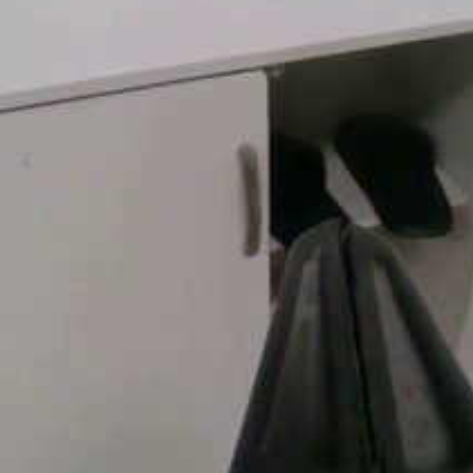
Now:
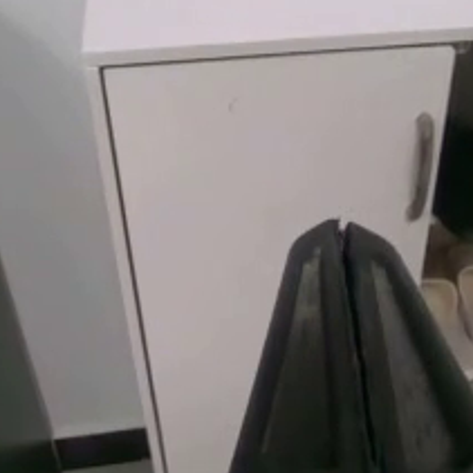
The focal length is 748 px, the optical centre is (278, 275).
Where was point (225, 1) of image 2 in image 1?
[6, 39]
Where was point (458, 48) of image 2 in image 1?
[270, 71]
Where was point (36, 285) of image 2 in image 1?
out of view
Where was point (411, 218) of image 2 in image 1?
[249, 253]
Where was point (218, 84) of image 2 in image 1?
[5, 137]
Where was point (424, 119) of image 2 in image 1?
[246, 150]
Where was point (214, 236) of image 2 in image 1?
[32, 302]
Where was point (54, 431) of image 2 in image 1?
out of view
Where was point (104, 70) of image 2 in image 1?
out of view
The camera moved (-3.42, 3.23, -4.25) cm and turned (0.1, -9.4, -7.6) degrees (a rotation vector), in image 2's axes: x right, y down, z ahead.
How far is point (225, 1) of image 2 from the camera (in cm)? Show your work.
Match in image 1: (6, 39)
Lens distortion: small
Without the rotation = (6, 39) rotated by (-0.1, 9.4, 7.6) degrees = (170, 25)
Parallax in x = 170 − 225 = -55 px
Pixels from centre = 170 − 278 = -108 px
Depth = (focal length × move right − pixels from centre × move ahead) / parallax = (748 × (-3.42) − (-108) × (-4.25)) / (-55) = (-2558.16 − 459) / (-55) = -3017.16 / (-55) = 54.9 cm
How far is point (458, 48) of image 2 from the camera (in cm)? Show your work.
Match in image 1: (270, 71)
Lens distortion: small
Without the rotation = (270, 71) rotated by (-0.1, 9.4, 7.6) degrees = (421, 78)
Parallax in x = 421 − 458 = -37 px
Pixels from centre = 421 − 278 = 143 px
Depth = (focal length × move right − pixels from centre × move ahead) / parallax = (748 × (-3.42) − 143 × (-4.25)) / (-37) = (-2558.16 − (-607.75)) / (-37) = -1950.41 / (-37) = 52.7 cm
